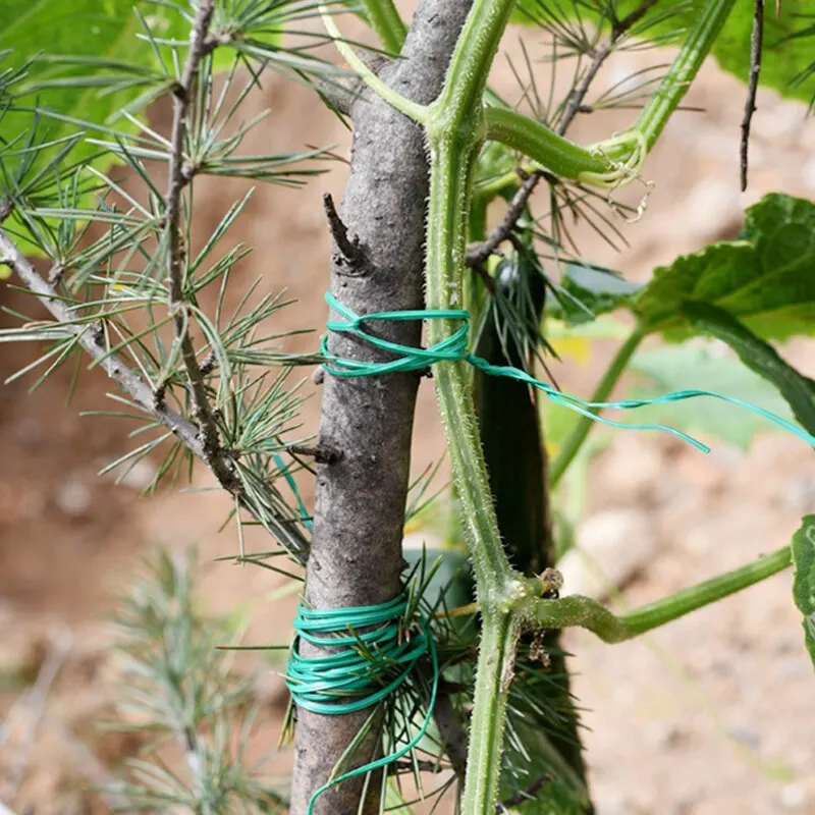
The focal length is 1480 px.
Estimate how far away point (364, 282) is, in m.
0.350
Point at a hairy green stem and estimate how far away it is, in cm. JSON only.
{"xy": [455, 375], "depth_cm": 34.4}
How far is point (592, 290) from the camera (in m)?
0.475
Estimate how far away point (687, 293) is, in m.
0.466
